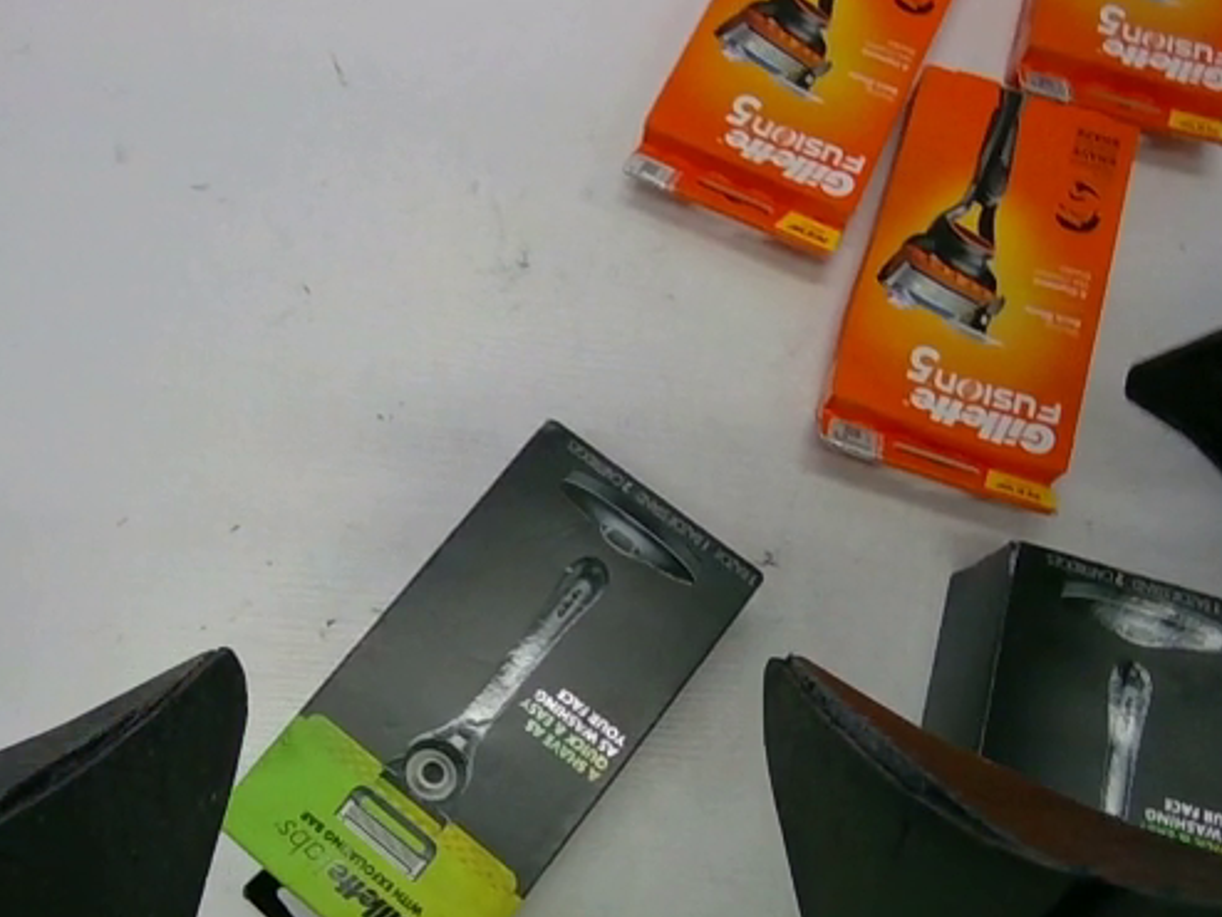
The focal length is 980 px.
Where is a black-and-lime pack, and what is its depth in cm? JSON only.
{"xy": [459, 744], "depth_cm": 32.3}
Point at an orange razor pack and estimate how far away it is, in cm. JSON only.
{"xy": [1136, 38], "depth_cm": 44.1}
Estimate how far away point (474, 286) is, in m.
0.428
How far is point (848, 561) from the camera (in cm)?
39.8
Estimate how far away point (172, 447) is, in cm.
40.6
